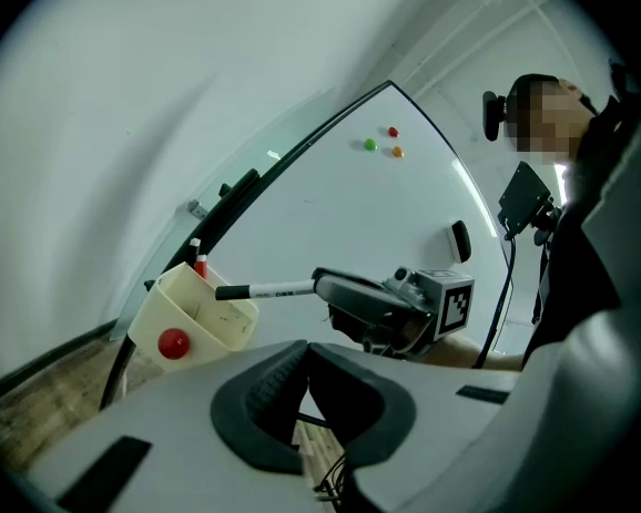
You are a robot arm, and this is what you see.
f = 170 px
Prompt: Guess how far the red-capped pen at (202, 267) is from the lens. Use mm. Answer in a sentence.
Response: The red-capped pen at (202, 267) has a depth from the camera of 179mm.

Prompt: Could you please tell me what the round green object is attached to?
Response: The round green object is on the whiteboard.

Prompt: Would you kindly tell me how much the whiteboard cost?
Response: I'm afraid the photo can't tell me what the whiteboard cost.

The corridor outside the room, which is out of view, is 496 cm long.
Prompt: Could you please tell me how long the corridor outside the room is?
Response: 496 cm

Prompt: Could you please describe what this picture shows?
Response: A fisheye view shows a gripper holding a marker near a cream container, with a whiteboard behind it and a person wearing dark clothes at the right.

Prompt: Report the depth value at the green magnet at (369, 144). Use mm. Answer in a sentence.
Response: From the lens, the green magnet at (369, 144) is about 313mm away.

